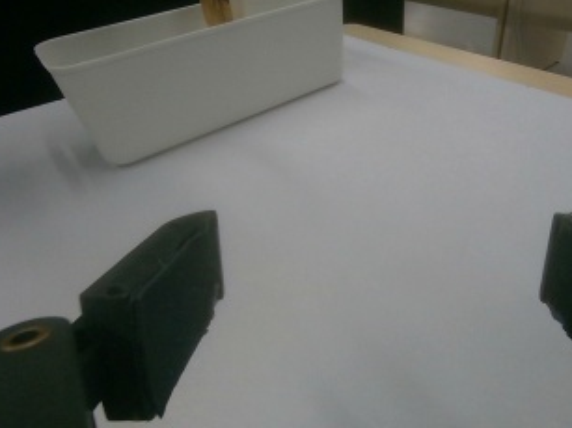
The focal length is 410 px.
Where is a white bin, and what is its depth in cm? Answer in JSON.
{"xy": [163, 79], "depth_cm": 33.8}
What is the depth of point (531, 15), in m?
1.606
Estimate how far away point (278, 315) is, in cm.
22.7
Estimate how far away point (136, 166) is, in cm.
35.6
